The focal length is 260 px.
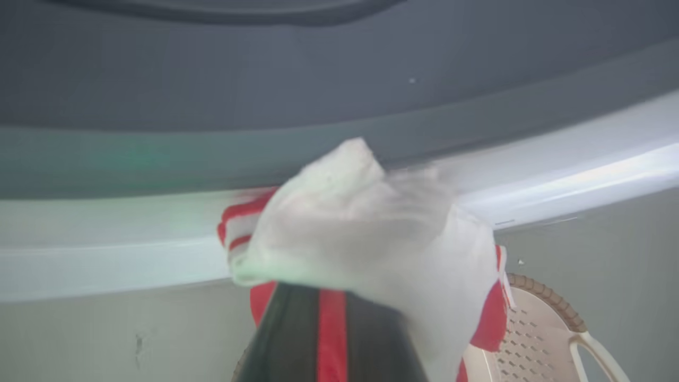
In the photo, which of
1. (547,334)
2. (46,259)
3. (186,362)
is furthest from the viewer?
(186,362)

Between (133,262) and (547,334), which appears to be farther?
(547,334)

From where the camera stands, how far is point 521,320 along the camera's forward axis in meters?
0.25

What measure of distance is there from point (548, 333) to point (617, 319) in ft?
0.75

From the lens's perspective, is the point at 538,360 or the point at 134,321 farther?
the point at 134,321

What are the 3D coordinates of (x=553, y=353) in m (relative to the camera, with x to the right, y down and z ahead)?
(0.199, 0.158, 0.227)

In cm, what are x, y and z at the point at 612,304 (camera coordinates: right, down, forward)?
(38.8, 17.2, 34.2)

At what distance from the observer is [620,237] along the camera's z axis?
37.3 cm

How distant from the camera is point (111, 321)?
369 mm

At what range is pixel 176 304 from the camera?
37.1 centimetres

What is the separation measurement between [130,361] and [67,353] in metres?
0.11

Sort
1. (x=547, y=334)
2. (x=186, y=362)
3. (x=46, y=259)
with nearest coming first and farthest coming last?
(x=46, y=259), (x=547, y=334), (x=186, y=362)

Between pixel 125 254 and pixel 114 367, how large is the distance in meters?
0.37

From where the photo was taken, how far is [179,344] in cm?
35.4

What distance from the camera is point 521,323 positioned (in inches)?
10.04

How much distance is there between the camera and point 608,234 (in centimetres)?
37.6

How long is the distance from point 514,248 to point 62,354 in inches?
27.29

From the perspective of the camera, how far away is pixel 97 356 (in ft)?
1.16

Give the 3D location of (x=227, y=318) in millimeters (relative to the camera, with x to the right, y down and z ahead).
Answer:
(-155, 191, 362)

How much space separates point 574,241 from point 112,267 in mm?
534

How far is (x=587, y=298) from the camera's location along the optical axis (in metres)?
0.35

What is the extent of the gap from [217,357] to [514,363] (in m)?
0.37
